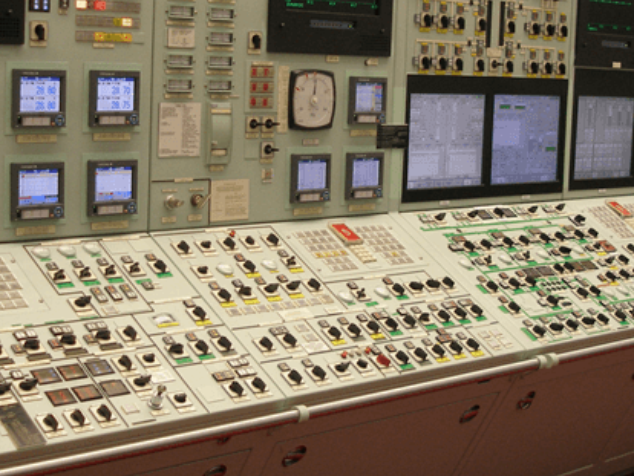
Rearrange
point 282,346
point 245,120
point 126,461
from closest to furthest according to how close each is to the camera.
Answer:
point 126,461 → point 282,346 → point 245,120

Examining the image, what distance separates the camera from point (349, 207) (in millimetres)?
3883

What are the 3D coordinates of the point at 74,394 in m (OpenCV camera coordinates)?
(-0.61, 0.39, 2.52)

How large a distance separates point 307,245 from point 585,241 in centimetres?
141

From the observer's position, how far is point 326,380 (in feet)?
9.45

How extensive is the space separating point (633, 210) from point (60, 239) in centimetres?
284

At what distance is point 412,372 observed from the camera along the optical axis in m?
3.05

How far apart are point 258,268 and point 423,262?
0.71m

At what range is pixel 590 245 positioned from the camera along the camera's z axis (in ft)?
14.0

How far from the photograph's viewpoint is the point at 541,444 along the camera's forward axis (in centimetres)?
384

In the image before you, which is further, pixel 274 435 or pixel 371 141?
pixel 371 141

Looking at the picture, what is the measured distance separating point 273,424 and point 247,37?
4.78 ft

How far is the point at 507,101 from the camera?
4.33m

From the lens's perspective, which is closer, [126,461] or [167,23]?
[126,461]

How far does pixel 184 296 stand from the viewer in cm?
305

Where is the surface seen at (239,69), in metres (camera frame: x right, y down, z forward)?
(-0.28, -0.60, 3.48)

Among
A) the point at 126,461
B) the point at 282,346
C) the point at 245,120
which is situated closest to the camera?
the point at 126,461

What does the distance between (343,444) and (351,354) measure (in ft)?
0.89

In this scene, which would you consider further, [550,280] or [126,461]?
[550,280]

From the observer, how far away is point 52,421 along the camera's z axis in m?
2.39

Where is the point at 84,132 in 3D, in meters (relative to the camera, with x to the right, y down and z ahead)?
(-0.75, -0.34, 3.17)

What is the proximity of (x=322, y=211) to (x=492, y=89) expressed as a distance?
1.03 m

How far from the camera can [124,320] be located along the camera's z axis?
2859mm
